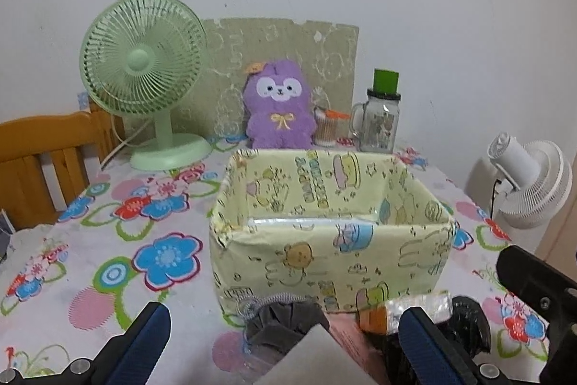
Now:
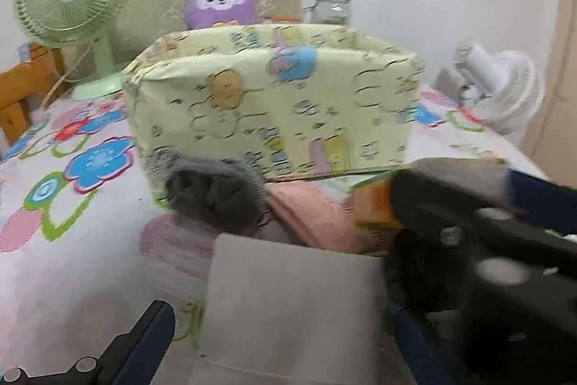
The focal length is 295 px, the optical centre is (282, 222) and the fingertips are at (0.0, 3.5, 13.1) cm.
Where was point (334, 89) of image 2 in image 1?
[383, 255]
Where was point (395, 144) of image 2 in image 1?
[425, 288]
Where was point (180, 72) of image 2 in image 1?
[264, 240]
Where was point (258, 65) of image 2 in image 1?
[327, 240]
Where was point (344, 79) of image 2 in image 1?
[392, 248]
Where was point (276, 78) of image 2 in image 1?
[339, 249]
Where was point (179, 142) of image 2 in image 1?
[254, 286]
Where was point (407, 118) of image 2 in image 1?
[438, 269]
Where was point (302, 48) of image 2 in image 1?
[362, 224]
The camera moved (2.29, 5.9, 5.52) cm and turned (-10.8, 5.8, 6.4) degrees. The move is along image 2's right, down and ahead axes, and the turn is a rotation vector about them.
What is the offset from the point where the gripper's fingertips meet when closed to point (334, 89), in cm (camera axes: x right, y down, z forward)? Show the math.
In image 1: (383, 255)
Lens distortion: too large to triangulate
Depth by eye ≈ 16.7 cm
Right of the camera ≈ 3.2 cm
Down from the camera ≈ -8.2 cm
Offset = (right, down, depth) - fingertips = (3.2, -8.2, 16.7) - (0.0, 3.5, 13.1) = (3.2, -11.7, 3.6) cm
Between the fingers? no
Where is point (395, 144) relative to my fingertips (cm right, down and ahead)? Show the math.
In image 1: (425, 288)
Lens distortion: too large to triangulate
Depth by eye ≈ 20.9 cm
Right of the camera ≈ 8.7 cm
Down from the camera ≈ -6.0 cm
Offset = (right, down, depth) - fingertips = (8.7, -6.0, 20.9) - (0.0, 3.5, 13.1) = (8.7, -9.5, 7.8) cm
Between the fingers? no
